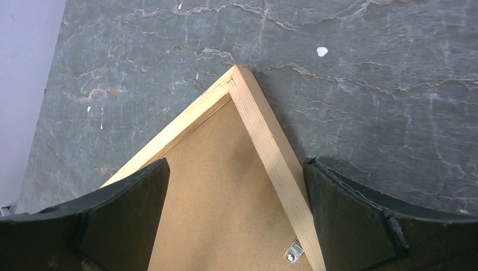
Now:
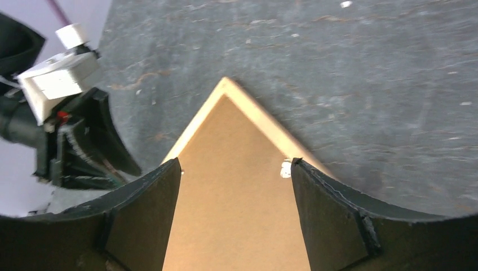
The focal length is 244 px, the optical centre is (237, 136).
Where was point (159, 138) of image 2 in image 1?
[104, 171]
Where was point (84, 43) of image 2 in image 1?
moved
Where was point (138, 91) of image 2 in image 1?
[88, 108]
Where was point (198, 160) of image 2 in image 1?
hidden
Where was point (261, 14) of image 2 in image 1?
[215, 41]
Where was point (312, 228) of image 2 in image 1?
on the gripper
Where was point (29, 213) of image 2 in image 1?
[2, 209]
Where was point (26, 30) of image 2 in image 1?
moved
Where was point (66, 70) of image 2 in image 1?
moved
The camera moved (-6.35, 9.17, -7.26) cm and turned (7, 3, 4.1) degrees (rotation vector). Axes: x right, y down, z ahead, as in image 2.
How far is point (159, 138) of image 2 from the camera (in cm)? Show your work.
Match in image 1: (104, 171)
Lens distortion: small
With the camera's turn undone = (104, 171) rotated by (-7, -3, -4.1) degrees = (87, 214)
Parallax in y = 214 - 138 = 76 px
Pixels from centre = 214 - 136 = 78 px
Depth = (focal length * move down - pixels from centre * move ahead) / parallax = (244 * 9.17 - 78 * (-7.26)) / 76 = (2237.48 - (-566.28)) / 76 = 2803.76 / 76 = 36.9 cm
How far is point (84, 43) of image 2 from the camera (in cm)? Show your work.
Match in image 1: it moved, so can't triangulate
Estimated depth ≈ 23.0 cm
